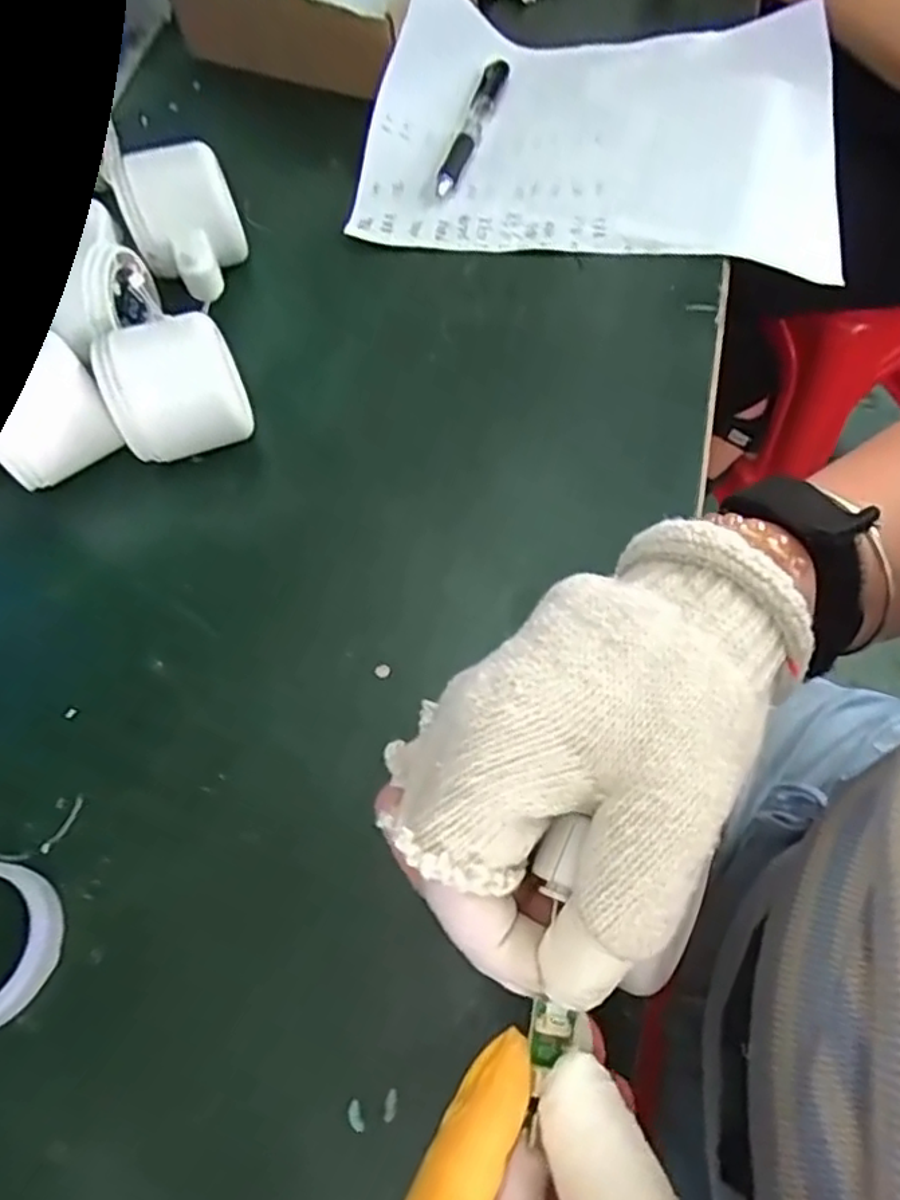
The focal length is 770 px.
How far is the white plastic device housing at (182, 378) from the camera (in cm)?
35.9
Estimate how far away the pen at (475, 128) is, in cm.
49.2
